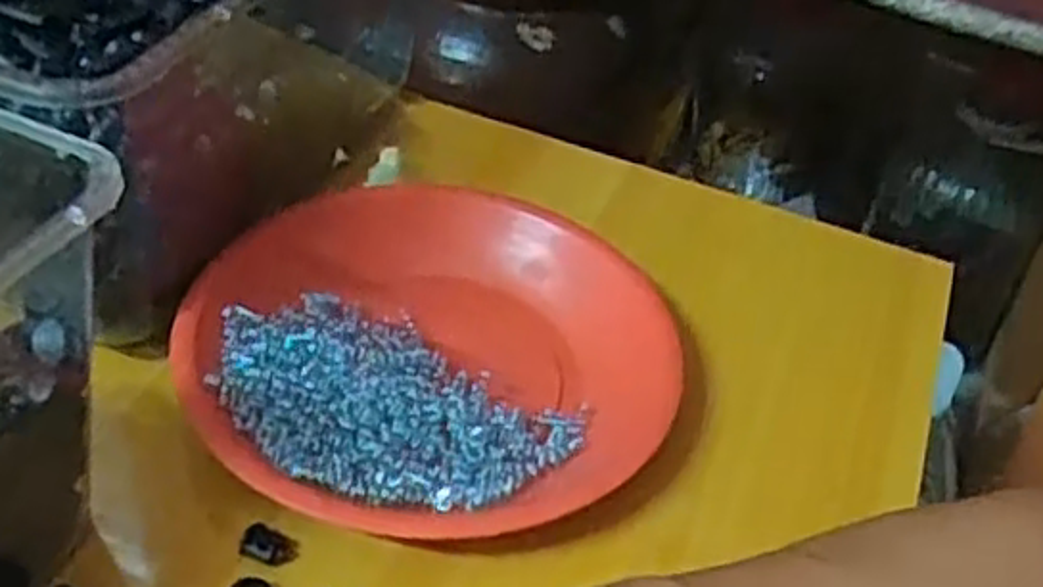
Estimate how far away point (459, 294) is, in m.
0.435
